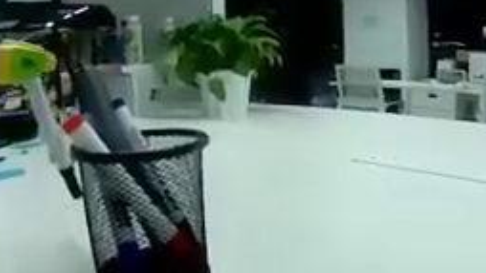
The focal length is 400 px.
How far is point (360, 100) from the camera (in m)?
3.465
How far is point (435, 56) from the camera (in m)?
5.690
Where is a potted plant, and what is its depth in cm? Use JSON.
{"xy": [217, 52], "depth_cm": 104.7}
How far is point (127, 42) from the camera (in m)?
1.326
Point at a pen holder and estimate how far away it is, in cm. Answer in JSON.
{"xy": [144, 212], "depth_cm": 22.5}
